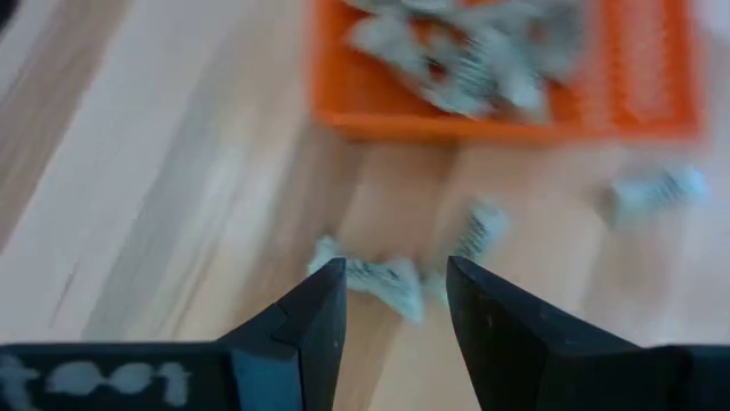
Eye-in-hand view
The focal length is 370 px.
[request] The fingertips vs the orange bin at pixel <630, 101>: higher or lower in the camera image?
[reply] The fingertips are lower in the camera image.
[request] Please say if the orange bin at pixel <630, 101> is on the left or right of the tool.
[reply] Going by the photo, right.
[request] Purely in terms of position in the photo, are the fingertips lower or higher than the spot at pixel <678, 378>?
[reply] In the photo, the fingertips appear higher than the spot at pixel <678, 378>.
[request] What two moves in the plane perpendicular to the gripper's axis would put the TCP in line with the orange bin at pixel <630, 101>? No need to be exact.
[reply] The gripper should go 0.11 m to the right and 0.05 m up.
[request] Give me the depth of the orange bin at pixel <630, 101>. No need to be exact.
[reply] Around 0.17 m.
